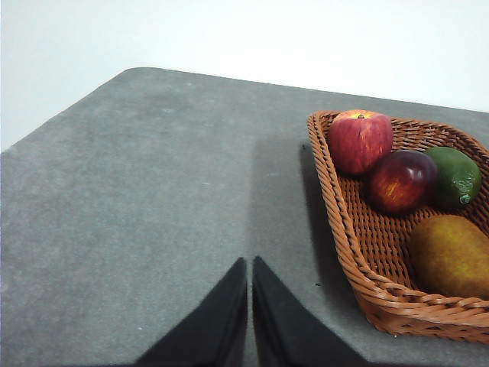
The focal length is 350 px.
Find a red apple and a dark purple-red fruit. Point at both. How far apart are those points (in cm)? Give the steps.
Red apple: at (360, 139), depth ~ 35.9 cm
Dark purple-red fruit: at (401, 181), depth ~ 31.6 cm
Offset across the image ~ 5.0 cm
Depth offset = 35.9 - 31.6 = 4.3 cm
Straight-line distance = sqrt(offset across the image**2 + depth offset**2) = sqrt(5.0**2 + 4.3**2) = 6.6 cm
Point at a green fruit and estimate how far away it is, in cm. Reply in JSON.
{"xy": [456, 176], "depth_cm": 33.5}
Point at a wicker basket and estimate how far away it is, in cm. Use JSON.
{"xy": [358, 261], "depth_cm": 21.0}
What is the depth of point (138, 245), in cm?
28.4
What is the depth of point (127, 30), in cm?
65.7
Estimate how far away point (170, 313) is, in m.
0.234
